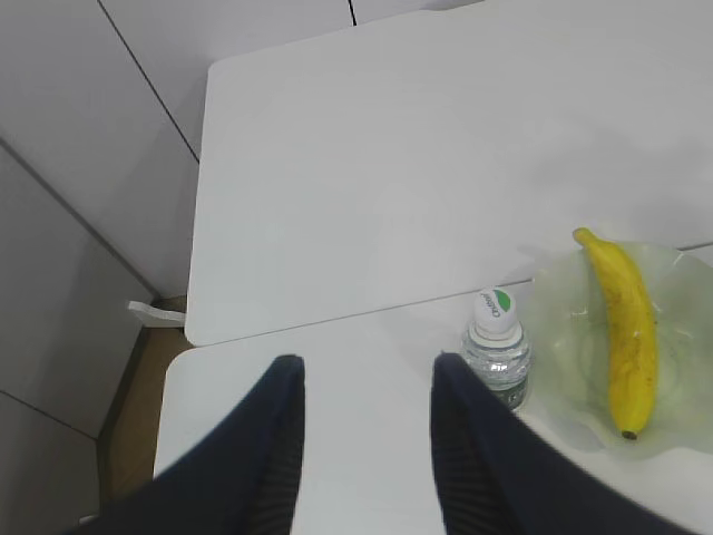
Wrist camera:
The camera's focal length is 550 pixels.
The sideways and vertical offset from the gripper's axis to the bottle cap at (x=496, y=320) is 10.0 cm to the right and 12.3 cm down.
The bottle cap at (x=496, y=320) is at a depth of 41.0 cm.
